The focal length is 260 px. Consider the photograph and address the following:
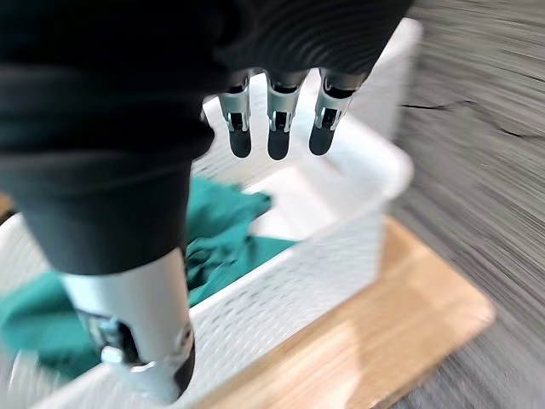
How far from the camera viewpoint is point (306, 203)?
1.194 ft

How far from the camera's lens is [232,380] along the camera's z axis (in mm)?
274

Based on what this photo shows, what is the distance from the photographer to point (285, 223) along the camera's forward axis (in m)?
0.350

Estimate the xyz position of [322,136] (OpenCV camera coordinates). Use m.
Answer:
(0.035, -0.049, 0.161)

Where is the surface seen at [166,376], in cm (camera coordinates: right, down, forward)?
(-3.2, 5.2, 8.3)

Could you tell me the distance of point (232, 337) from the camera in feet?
0.742

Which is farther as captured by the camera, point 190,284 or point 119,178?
point 190,284

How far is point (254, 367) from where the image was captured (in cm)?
27.6

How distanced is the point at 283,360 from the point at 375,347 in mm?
96

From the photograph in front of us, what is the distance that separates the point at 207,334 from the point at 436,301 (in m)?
0.243

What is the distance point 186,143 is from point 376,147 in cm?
20.5

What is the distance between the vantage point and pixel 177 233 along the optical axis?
6.7 cm

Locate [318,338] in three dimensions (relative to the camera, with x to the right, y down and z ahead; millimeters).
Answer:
(58, 135, 280)

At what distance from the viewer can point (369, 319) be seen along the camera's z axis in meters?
0.281

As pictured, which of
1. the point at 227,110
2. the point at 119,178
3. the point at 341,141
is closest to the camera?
the point at 119,178

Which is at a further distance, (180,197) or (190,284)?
(190,284)

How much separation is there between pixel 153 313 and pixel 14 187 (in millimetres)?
44

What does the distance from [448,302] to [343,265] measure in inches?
5.35

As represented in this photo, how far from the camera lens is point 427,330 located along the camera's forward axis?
10.45 inches

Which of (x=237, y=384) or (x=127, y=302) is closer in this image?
(x=127, y=302)

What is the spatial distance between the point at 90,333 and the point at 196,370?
186mm

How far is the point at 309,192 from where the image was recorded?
37.2 centimetres

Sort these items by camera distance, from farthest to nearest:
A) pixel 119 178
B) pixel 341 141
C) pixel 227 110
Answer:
1. pixel 341 141
2. pixel 227 110
3. pixel 119 178
